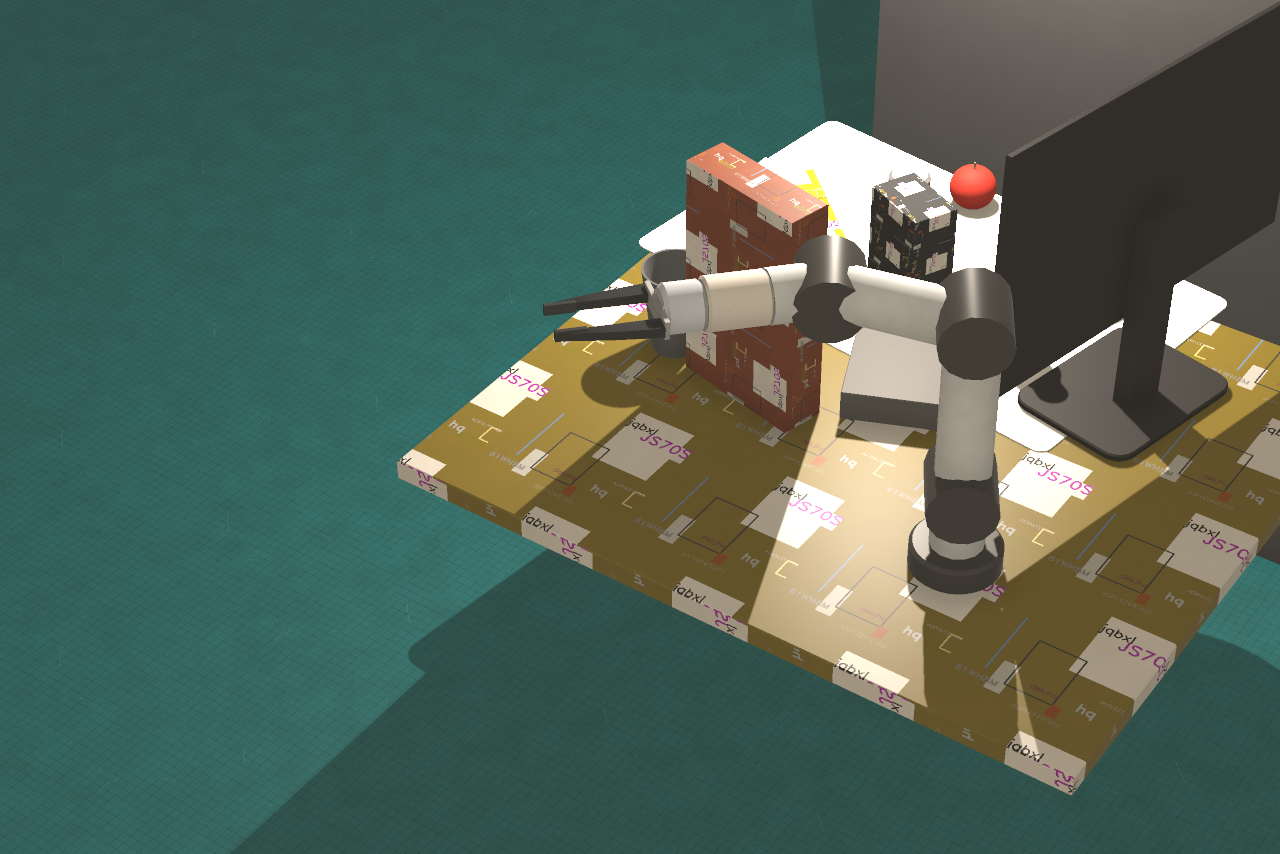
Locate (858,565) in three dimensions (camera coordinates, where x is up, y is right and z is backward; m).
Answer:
(-0.154, 0.243, -2.814)

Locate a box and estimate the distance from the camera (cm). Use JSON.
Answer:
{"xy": [911, 230], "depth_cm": 307.2}

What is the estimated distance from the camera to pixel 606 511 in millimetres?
2890

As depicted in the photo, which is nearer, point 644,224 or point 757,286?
point 757,286

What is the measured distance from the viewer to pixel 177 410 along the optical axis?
13.247 ft

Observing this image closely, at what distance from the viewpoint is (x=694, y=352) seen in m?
3.070

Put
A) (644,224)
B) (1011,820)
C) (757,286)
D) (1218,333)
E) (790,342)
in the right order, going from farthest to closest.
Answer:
(644,224) > (1011,820) > (1218,333) > (790,342) > (757,286)

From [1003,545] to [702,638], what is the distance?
2.960ft

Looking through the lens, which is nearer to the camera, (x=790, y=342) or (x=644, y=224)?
(x=790, y=342)

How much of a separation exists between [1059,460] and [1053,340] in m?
0.169

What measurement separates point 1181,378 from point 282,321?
171.5 cm

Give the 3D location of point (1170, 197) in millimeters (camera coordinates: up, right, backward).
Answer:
(261, 603, -2874)

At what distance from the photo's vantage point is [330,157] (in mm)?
4610

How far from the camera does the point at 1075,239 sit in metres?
2.785

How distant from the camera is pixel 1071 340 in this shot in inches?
113.61

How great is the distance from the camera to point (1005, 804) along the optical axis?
11.042ft

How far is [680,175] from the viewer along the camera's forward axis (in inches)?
179.23

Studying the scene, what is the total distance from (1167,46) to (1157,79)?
2.132ft
